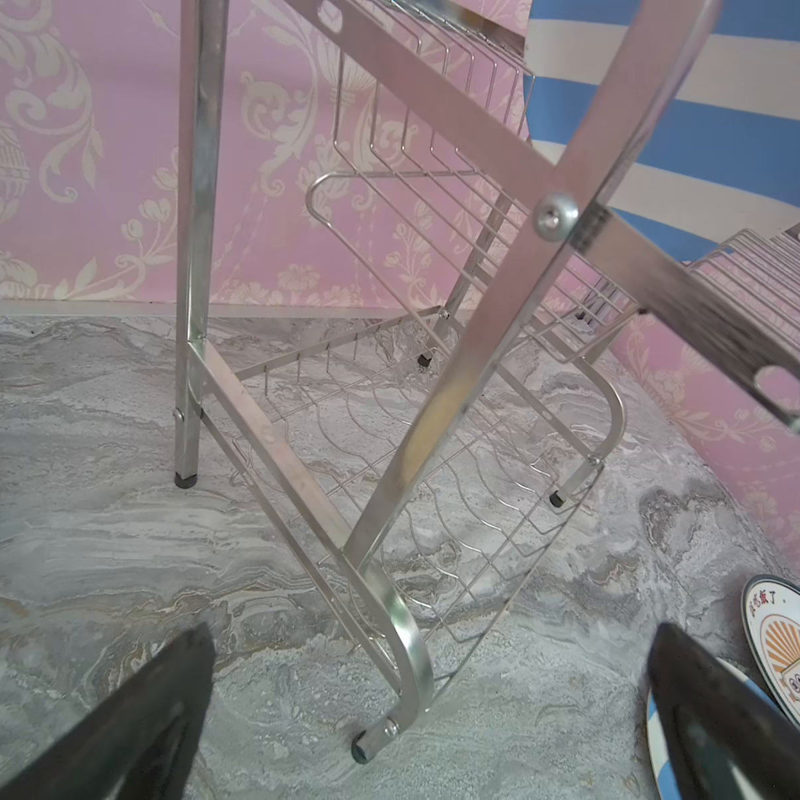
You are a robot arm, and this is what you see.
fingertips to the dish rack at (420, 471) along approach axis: 7.4 cm
